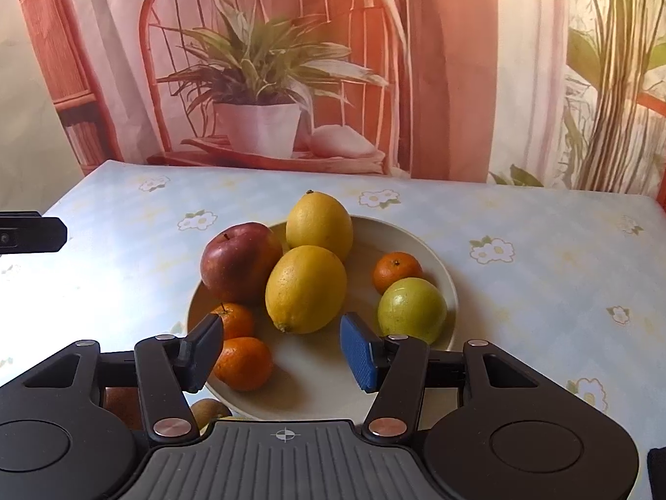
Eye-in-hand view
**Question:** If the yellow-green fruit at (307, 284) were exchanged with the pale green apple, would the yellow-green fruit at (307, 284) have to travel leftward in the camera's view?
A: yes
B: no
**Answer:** B

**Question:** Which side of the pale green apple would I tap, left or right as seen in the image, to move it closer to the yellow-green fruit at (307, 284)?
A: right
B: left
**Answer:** A

